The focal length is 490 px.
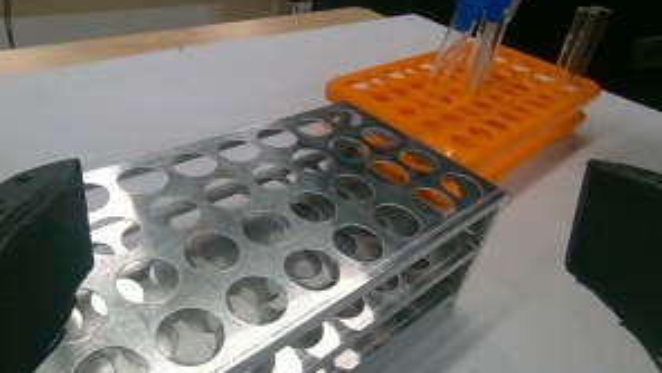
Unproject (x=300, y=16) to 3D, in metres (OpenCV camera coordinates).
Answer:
(-0.045, -0.250, 0.704)

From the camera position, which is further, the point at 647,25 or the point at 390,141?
the point at 647,25

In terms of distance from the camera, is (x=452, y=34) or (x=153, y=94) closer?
(x=452, y=34)

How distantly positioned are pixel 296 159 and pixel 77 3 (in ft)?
5.21

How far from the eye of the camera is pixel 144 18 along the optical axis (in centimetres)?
210.2

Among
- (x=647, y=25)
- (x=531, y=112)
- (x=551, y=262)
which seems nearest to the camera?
(x=551, y=262)

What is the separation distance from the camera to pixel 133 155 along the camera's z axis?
317 mm

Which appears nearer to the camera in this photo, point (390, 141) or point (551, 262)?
point (390, 141)

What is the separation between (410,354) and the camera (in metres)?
0.23

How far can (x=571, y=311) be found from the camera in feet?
0.93

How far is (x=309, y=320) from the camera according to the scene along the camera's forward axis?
15.0 centimetres

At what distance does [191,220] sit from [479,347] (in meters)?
0.16

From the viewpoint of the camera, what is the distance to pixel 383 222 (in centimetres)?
19.0

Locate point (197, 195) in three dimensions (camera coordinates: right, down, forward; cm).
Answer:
(-5.0, 0.3, 17.9)

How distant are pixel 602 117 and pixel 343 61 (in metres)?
0.27

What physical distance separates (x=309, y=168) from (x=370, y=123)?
0.199ft

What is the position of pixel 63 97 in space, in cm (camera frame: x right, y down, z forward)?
(-21.1, -7.1, 36.0)

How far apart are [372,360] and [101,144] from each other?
0.743 ft

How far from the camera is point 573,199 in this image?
1.252 ft

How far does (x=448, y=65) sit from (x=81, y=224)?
0.940 feet

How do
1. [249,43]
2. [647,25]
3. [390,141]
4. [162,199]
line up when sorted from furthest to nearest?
[647,25] > [249,43] > [390,141] > [162,199]

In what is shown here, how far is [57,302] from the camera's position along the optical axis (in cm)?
7.5

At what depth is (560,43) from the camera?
3.908 feet
